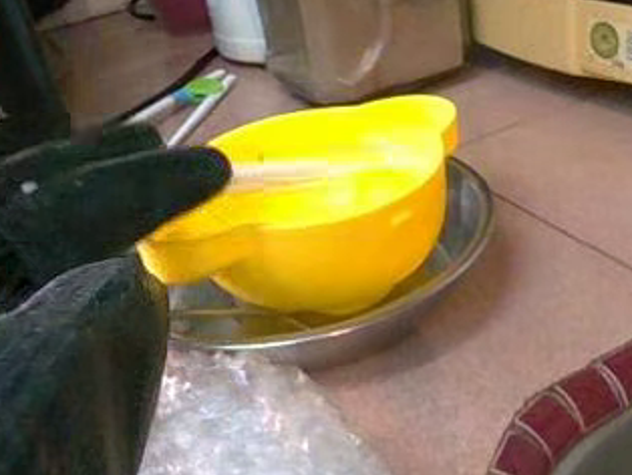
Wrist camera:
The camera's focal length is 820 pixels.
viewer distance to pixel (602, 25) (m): 0.41
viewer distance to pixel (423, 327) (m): 0.31
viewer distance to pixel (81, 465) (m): 0.07
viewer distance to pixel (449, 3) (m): 0.49
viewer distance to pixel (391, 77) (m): 0.49
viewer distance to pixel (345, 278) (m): 0.29
